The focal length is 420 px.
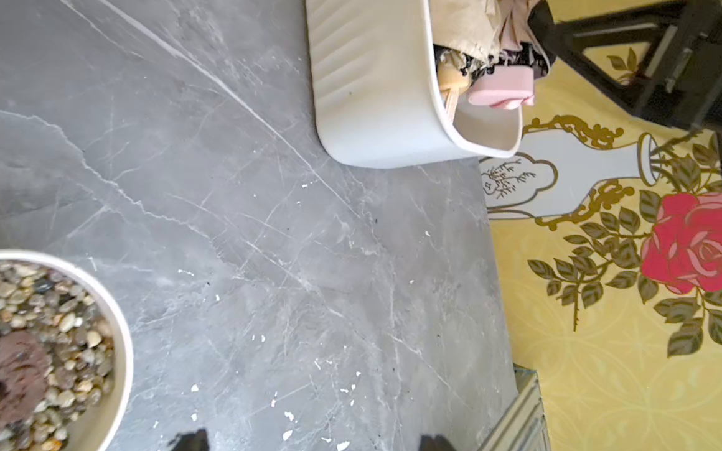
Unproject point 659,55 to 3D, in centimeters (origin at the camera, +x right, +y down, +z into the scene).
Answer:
(18.1, -9.9, 28.4)

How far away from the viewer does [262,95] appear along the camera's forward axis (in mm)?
351

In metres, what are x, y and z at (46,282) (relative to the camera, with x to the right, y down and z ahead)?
(-0.130, 0.022, 0.157)

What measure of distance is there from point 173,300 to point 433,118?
218 mm

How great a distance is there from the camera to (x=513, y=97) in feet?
1.267

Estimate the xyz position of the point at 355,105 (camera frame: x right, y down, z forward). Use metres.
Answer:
(-0.007, -0.095, 0.352)

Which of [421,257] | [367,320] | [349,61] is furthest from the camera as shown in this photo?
[421,257]

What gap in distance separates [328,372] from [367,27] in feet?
0.921

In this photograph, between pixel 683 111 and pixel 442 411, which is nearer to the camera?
pixel 683 111

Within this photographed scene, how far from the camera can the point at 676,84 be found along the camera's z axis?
0.954 ft

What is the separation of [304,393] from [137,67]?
10.74 inches

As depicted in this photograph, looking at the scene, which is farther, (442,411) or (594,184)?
(594,184)

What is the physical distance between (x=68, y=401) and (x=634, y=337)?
2.376ft

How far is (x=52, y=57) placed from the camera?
226 millimetres

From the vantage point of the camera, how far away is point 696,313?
0.617m

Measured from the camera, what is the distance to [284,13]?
0.380 meters

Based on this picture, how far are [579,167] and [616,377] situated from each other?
305 mm

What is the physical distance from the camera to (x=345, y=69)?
358mm

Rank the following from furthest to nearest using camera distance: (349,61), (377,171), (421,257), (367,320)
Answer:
(421,257) → (377,171) → (367,320) → (349,61)

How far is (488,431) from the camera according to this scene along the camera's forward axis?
2.005 ft

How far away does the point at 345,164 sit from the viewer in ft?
1.341

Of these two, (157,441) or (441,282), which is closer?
(157,441)
